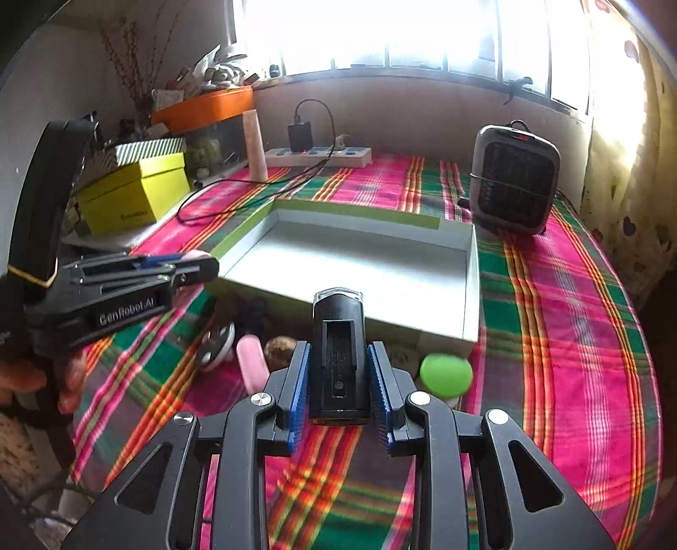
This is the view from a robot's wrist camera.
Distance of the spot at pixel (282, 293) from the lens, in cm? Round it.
19 cm
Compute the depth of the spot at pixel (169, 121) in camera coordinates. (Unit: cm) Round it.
46 cm
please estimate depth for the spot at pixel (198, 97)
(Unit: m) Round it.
0.42 m
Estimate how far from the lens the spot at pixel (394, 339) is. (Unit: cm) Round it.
17 cm
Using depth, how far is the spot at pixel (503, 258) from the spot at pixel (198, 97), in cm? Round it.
66 cm
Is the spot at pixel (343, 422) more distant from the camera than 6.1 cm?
yes
